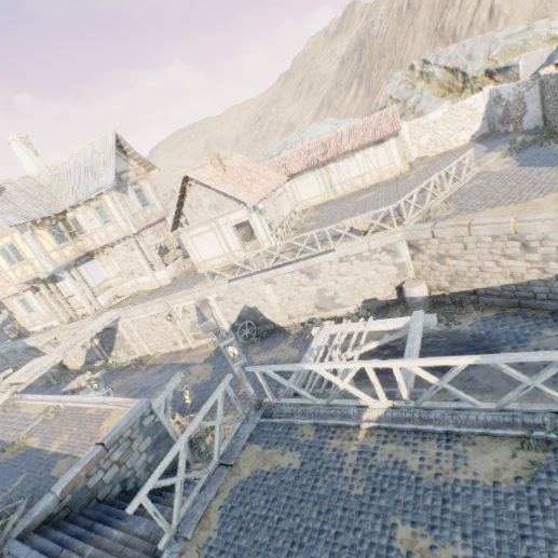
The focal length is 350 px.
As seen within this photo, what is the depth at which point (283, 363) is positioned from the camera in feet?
50.7

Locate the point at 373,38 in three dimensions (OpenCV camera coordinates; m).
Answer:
(18.30, -46.32, 67.40)

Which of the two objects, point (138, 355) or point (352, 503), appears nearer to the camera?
point (352, 503)

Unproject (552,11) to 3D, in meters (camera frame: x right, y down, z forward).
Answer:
(28.56, -27.96, 36.33)

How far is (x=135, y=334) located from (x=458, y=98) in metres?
29.5

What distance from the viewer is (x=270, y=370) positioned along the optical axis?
7.20 metres

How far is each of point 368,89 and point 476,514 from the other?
69.8 meters

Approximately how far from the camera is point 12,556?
688 cm

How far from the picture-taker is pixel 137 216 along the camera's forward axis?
2281 cm

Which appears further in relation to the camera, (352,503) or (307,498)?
(307,498)

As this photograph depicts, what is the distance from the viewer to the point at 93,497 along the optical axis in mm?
8956

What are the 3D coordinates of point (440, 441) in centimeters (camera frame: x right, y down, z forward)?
(259, 261, 542)

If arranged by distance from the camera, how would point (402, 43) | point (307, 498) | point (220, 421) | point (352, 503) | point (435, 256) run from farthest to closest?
point (402, 43), point (435, 256), point (220, 421), point (307, 498), point (352, 503)

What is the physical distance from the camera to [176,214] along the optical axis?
67.9ft

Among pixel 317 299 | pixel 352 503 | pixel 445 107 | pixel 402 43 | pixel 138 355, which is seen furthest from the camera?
pixel 402 43

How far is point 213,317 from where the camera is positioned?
231 inches

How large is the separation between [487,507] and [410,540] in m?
1.07

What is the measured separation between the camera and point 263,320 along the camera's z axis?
61.7 feet

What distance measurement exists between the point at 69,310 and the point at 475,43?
37.5m

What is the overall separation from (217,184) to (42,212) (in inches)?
458

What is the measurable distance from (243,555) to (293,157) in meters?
27.7

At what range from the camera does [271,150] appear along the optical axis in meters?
42.8

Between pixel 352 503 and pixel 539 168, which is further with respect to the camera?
pixel 539 168
